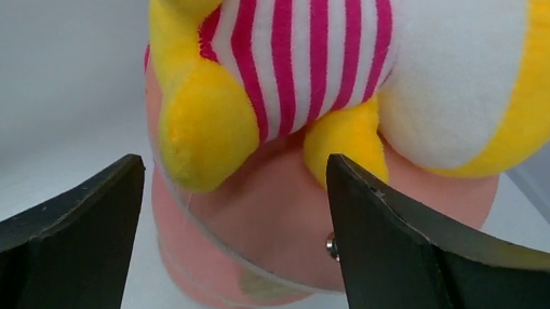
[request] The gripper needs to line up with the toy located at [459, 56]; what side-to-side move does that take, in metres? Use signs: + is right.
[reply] 0.077
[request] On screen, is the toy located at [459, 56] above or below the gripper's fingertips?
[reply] above
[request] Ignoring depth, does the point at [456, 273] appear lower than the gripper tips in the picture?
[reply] yes
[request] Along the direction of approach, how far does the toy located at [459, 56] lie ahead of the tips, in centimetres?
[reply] 2.5
